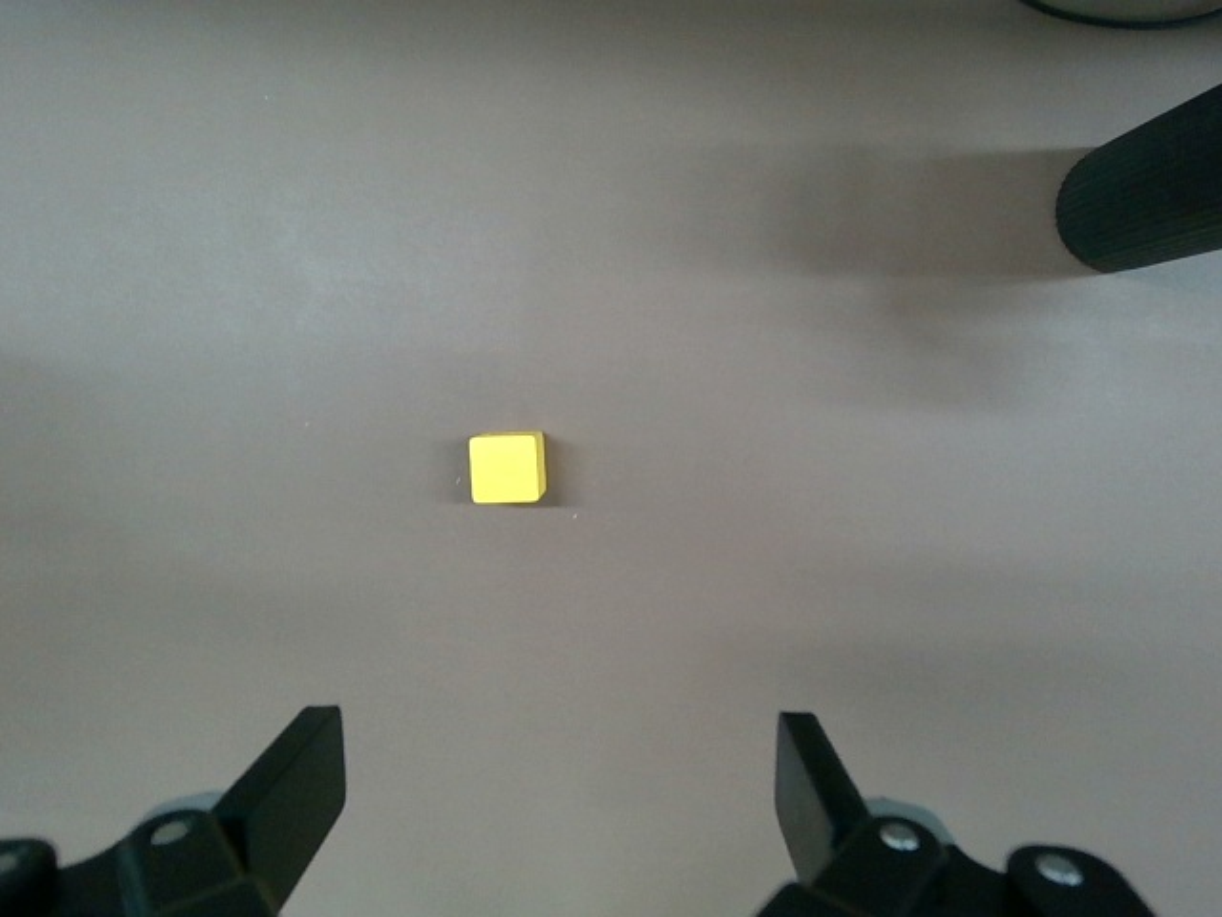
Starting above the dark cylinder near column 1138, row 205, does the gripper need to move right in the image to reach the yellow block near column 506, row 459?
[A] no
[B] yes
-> [A]
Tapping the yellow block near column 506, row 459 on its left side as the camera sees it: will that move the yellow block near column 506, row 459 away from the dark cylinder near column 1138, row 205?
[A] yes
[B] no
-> [B]
